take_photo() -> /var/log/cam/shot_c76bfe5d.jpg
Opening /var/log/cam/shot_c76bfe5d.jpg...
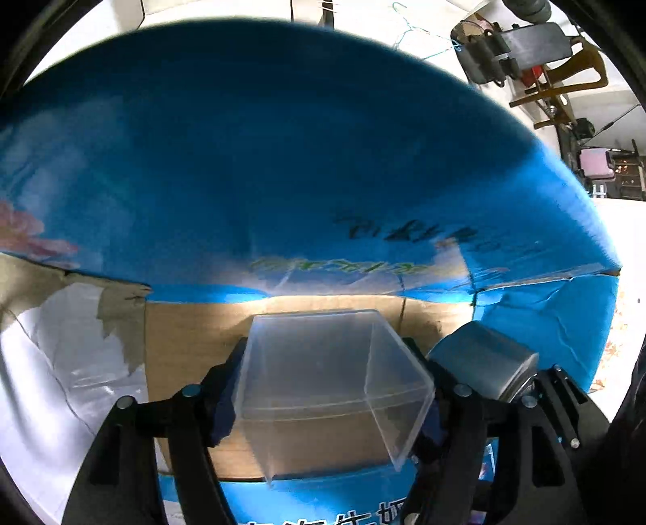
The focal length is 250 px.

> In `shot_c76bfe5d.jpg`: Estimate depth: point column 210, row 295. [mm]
~131 millimetres.
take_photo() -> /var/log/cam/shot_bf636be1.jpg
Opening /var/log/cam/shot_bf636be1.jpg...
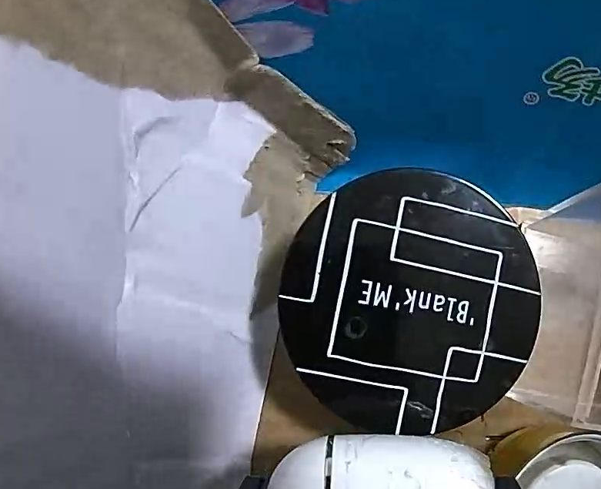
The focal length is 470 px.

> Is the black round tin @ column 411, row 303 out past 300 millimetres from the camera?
No.
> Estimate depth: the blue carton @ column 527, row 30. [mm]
~103 millimetres.
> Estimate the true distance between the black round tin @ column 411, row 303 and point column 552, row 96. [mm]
~74 millimetres.
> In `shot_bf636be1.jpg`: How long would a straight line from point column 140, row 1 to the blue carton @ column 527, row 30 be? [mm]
~92 millimetres.
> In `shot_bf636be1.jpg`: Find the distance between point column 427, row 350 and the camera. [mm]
~121 millimetres.
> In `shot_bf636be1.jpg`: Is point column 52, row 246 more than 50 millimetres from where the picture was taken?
Yes.
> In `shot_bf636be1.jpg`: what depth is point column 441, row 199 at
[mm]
~125 millimetres.
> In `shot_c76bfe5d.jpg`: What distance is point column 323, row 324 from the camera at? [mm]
~139 millimetres.
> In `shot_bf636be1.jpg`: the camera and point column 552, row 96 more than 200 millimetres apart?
No.
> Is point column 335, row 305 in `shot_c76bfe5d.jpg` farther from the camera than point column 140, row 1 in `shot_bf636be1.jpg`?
Yes.
